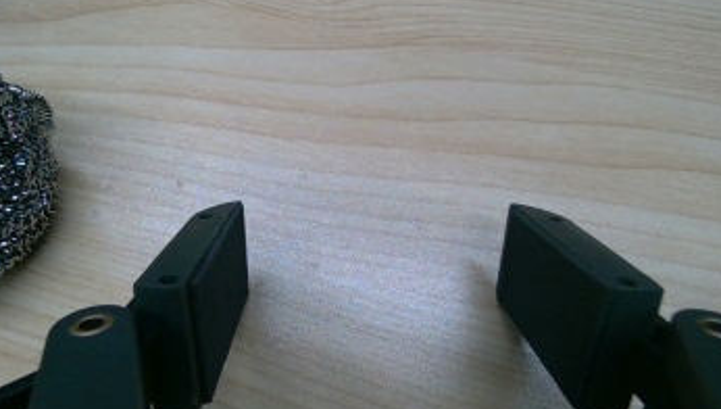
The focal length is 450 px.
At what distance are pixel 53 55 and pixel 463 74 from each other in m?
0.133

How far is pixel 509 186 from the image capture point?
0.414ft

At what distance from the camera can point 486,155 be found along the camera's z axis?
131 millimetres

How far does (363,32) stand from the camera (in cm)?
15.5

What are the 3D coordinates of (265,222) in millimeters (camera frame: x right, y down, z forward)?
(-25, 5, 116)

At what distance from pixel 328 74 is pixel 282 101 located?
0.018 meters

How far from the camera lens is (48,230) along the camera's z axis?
0.366 ft

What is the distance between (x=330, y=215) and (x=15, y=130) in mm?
75

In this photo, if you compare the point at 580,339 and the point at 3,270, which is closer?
the point at 580,339

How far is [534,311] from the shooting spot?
0.082 metres

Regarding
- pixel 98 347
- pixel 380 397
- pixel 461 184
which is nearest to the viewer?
pixel 98 347

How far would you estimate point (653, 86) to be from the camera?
150 millimetres

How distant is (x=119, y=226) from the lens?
0.113m

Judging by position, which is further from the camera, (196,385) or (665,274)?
(665,274)

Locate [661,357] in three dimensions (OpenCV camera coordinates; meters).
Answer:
(0.041, 0.021, 0.063)

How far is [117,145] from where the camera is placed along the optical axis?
12.6 cm

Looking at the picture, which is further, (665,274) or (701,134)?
(701,134)

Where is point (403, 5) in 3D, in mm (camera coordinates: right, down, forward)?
(15, -70, 164)

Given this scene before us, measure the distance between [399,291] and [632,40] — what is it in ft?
0.409

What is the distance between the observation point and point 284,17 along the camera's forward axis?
0.516ft

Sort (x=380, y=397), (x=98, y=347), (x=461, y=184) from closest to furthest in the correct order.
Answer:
(x=98, y=347) → (x=380, y=397) → (x=461, y=184)

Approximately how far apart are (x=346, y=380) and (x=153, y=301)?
0.164 ft
